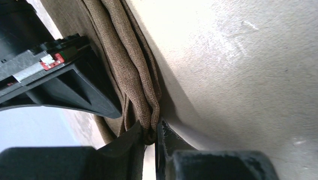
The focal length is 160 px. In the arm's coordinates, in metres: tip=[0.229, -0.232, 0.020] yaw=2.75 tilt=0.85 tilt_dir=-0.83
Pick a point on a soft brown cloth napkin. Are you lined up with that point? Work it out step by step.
Soft brown cloth napkin: at (128, 63)
Spot straight below the gripper: (160, 114)
Offset right in the image: about -0.020 m
Offset up in the image: about 0.049 m
Image right, in the arm's axes = (cos(yaw), sin(yaw)) = (cos(2.75), sin(2.75)) = (-0.924, 0.382)
Image up, in the arm's axes = (-sin(yaw), cos(yaw)) = (-0.382, -0.924)
Move = offset right * image right + offset up * image up = -0.020 * (-0.924, 0.382) + 0.049 * (-0.382, -0.924) = (0.000, -0.053) m
New position = tip + move = (0.229, -0.232) + (0.000, -0.053) = (0.229, -0.285) m
Length of the move = sqrt(0.000^2 + (-0.053)^2) = 0.053 m
Lined up (within 0.02 m)? 0.053 >= 0.02, so no
